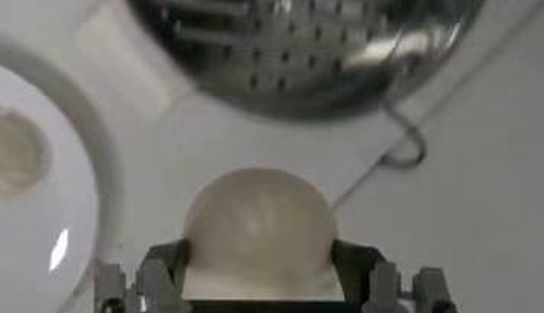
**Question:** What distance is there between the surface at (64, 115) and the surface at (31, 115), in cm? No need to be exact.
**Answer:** 3 cm

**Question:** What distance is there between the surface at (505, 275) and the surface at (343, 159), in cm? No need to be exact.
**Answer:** 22 cm

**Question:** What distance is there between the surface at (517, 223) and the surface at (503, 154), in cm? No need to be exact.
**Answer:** 8 cm

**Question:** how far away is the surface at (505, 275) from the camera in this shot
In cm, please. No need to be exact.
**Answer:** 53 cm

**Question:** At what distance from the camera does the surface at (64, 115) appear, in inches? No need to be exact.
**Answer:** 20 in

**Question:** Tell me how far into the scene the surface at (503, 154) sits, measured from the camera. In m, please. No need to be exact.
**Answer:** 0.56 m

